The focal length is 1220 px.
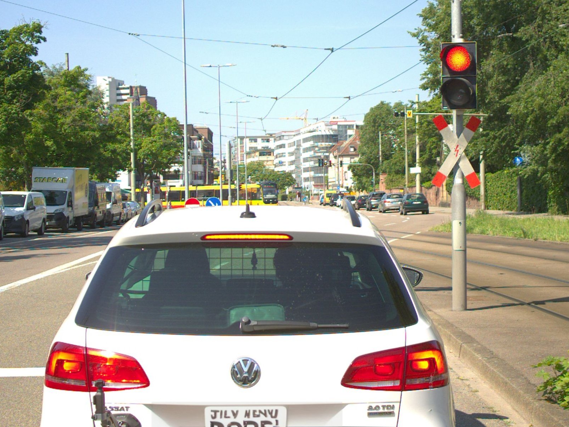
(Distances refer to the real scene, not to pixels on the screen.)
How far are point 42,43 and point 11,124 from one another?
4482 millimetres

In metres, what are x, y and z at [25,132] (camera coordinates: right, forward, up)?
(-11.78, 55.39, 3.65)

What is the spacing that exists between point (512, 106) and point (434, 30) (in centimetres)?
562

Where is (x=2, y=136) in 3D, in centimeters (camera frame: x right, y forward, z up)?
(-1275, 5507, 345)

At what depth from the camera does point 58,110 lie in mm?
63485

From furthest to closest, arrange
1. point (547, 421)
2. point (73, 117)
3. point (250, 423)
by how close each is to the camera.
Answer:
point (73, 117) > point (547, 421) > point (250, 423)

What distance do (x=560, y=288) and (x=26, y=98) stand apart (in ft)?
137

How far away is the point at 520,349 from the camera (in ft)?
34.5

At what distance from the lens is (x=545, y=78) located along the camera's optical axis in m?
55.0

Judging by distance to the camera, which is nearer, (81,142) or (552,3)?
(552,3)

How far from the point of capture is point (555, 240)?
32.0 metres

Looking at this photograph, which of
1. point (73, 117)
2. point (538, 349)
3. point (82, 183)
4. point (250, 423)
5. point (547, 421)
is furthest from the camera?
point (73, 117)

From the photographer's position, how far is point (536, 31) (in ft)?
178

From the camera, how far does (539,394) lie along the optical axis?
833 centimetres

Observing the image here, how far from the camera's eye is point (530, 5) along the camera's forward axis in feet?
200

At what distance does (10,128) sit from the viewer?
176 ft

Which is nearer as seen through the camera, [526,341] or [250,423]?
[250,423]

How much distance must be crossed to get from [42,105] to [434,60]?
1963 cm

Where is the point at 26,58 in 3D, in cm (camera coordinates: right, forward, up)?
(-1195, 5636, 712)

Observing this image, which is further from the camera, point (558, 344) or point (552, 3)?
point (552, 3)

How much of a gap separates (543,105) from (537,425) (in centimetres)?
4538

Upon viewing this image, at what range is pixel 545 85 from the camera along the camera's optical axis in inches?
2067

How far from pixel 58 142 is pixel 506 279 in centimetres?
5594
